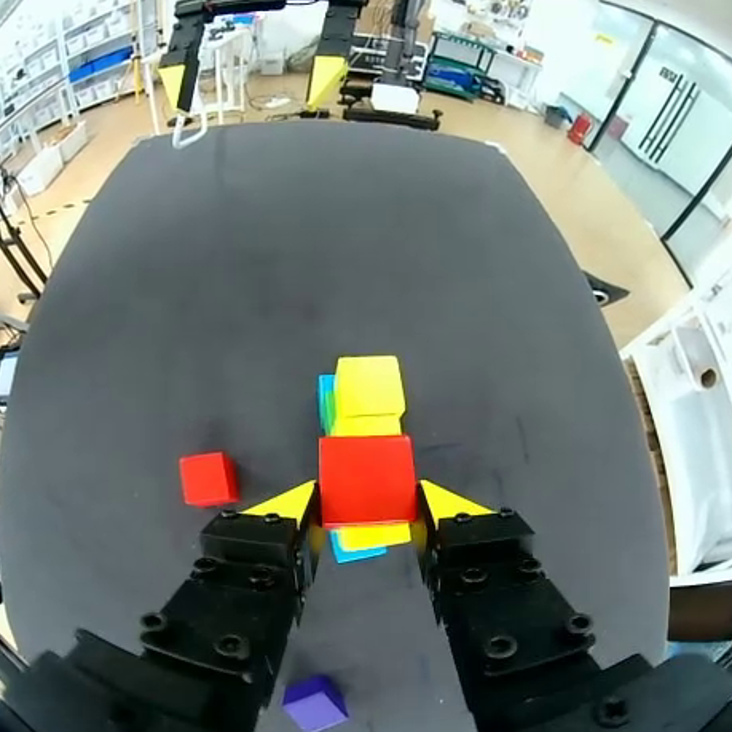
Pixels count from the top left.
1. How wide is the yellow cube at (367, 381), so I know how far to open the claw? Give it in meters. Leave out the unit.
0.032
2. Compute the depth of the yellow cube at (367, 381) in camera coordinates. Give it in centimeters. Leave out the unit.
16.1
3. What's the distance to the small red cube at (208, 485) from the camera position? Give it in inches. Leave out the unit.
6.9
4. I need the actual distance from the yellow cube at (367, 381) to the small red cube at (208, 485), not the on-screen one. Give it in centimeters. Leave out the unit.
11.9
